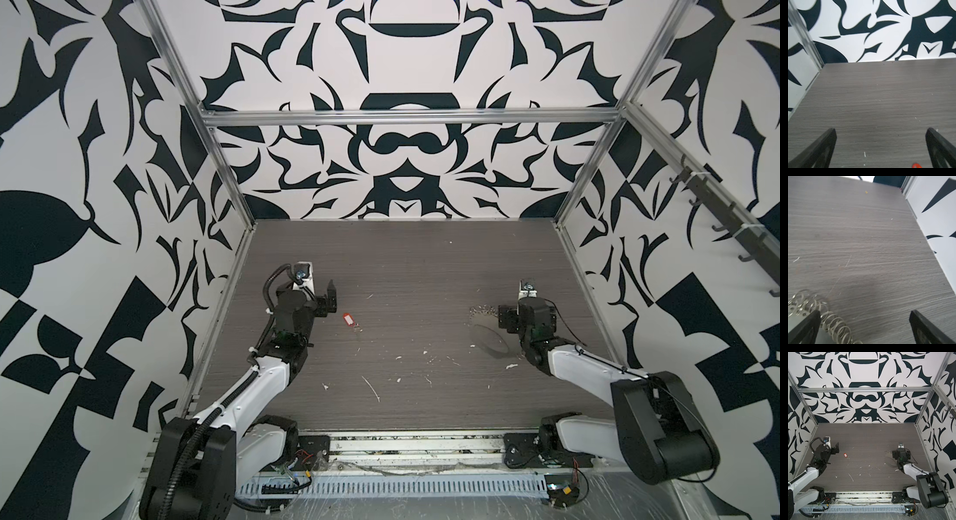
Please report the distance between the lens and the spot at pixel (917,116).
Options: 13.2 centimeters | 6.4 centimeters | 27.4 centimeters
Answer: 27.4 centimeters
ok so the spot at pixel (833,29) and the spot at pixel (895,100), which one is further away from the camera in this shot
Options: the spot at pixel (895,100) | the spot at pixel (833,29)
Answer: the spot at pixel (833,29)
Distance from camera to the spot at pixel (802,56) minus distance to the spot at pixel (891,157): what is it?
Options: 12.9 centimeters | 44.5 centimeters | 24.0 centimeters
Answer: 24.0 centimeters
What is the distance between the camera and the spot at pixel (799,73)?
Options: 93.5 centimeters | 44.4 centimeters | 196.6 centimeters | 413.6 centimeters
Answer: 44.4 centimeters
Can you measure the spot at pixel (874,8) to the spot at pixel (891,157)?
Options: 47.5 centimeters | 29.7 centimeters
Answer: 47.5 centimeters
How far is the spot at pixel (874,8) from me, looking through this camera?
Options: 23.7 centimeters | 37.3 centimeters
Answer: 37.3 centimeters
